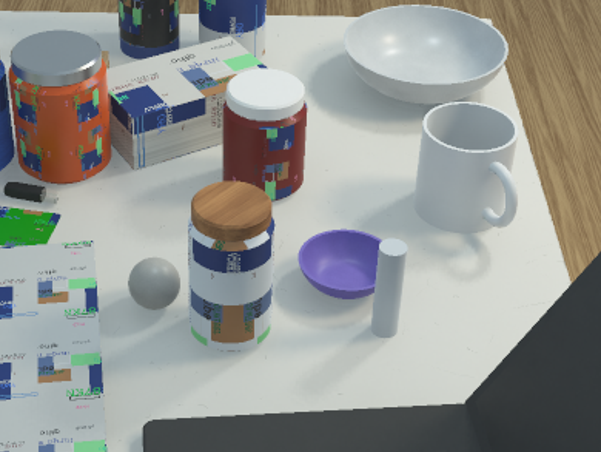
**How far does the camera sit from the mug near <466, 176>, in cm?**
About 106.5 cm

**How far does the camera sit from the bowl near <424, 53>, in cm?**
About 134.3 cm

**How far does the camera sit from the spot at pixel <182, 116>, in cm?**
About 115.4 cm

